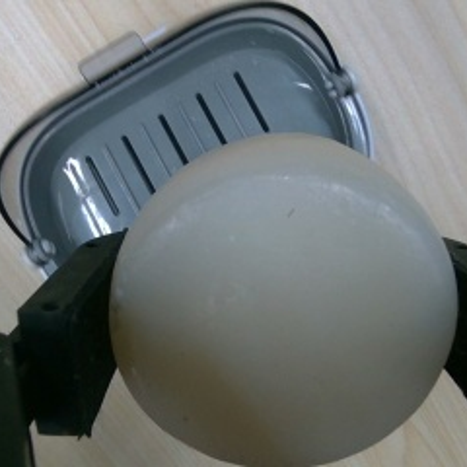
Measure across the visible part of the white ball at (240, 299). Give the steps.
Actual span ≈ 6.2 cm
Opposite edges: (111, 299), (456, 299)
Span in pixels = 456 - 111 = 345 px
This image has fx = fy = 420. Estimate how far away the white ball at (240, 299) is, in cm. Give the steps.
Distance from the camera = focal length × actual span / span in pixels = 420 × 6.2 / 345 = 7.5 cm
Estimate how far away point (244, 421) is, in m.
0.08
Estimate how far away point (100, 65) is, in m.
0.17
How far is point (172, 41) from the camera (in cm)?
17.1
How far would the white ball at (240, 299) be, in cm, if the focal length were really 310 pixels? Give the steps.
Distance from the camera = focal length × actual span / span in pixels = 310 × 6.2 / 345 = 5.6 cm
